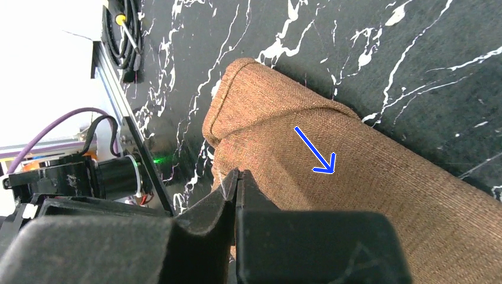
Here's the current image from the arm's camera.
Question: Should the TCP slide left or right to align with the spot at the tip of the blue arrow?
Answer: right

